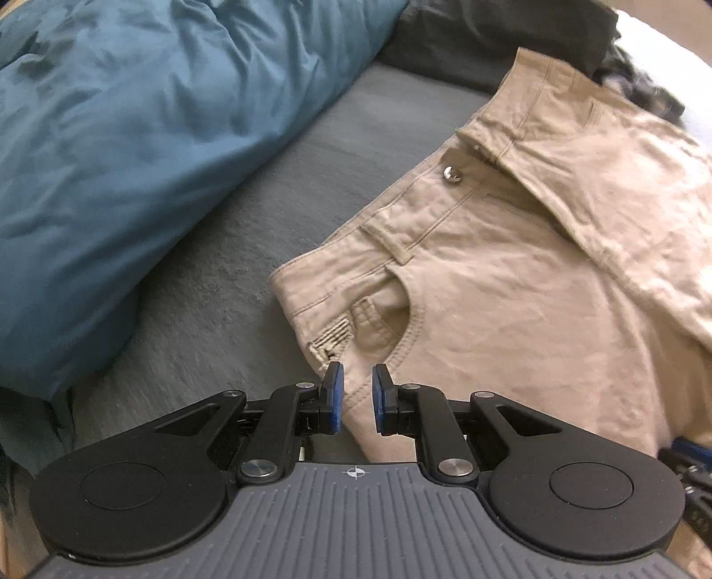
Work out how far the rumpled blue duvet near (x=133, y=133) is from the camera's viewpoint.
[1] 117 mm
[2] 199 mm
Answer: 2
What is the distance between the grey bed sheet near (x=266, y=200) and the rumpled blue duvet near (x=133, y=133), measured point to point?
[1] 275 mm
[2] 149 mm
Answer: 2
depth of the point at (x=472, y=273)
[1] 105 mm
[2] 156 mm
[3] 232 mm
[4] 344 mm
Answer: 3
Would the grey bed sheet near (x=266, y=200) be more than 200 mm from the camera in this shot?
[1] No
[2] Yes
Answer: 2
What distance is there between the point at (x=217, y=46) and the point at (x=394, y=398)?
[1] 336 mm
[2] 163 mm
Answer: 1
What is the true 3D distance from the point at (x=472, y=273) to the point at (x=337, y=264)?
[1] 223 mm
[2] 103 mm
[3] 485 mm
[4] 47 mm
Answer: 2
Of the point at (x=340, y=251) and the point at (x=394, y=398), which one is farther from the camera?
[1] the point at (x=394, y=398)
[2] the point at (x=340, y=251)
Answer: 2
